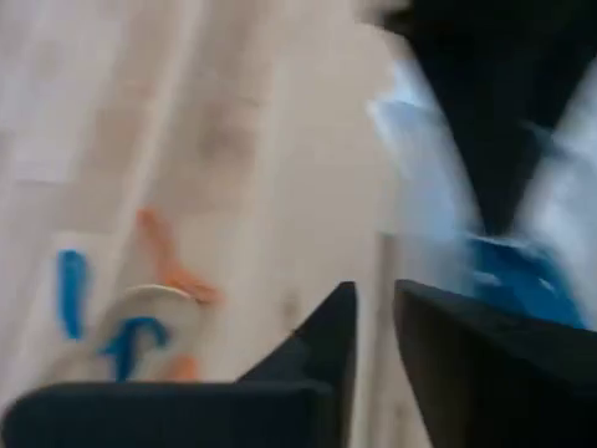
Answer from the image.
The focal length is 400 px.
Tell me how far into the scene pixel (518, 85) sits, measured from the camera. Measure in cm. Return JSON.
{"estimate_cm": 10.0}
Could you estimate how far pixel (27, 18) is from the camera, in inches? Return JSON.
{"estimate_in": 14.2}
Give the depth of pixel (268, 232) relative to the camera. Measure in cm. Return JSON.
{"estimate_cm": 26.7}
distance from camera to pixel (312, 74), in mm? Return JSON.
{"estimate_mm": 305}
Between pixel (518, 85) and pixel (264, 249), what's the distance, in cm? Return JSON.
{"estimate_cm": 18.9}
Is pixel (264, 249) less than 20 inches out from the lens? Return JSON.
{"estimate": true}
